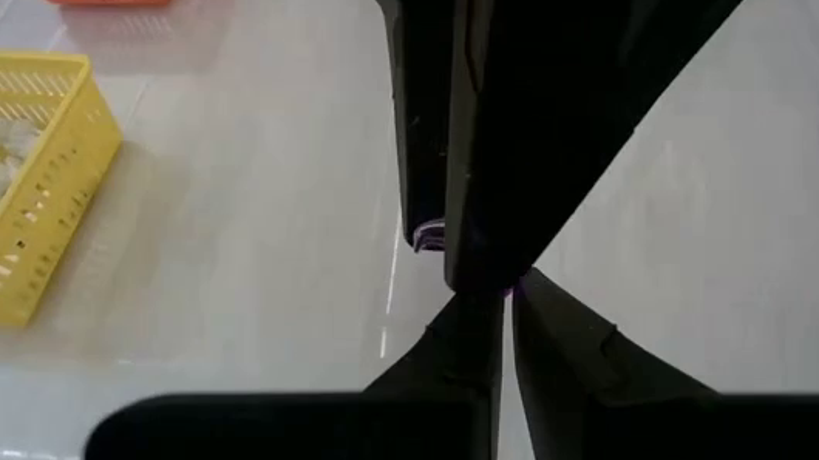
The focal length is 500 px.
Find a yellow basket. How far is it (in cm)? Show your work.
Pixel: (33, 87)
Edges: (42, 53), (42, 292)
Apparent size = 292 - 53 = 239 px
Actual size ≈ 13.1 cm
Distance from the camera = focal length × actual size / apparent size = 500 × 13.1 / 239 = 27.4 cm
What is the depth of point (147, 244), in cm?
28.1
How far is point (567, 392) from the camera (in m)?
0.066
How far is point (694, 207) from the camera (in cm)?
28.7
